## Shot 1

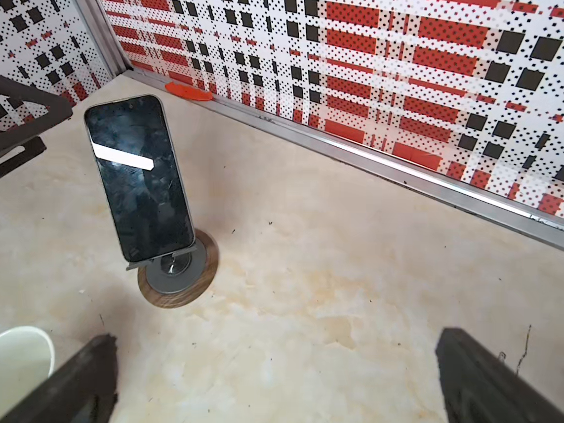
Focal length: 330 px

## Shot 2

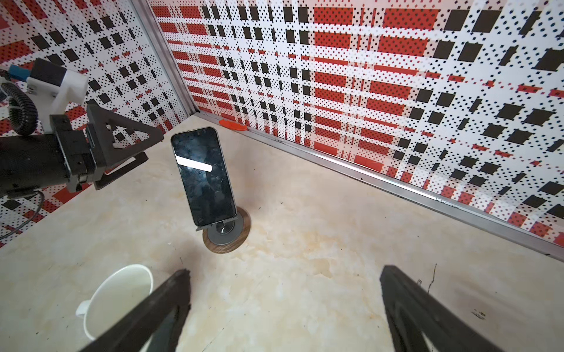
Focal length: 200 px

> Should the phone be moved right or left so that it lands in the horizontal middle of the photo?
right
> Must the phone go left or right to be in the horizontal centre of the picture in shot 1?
right
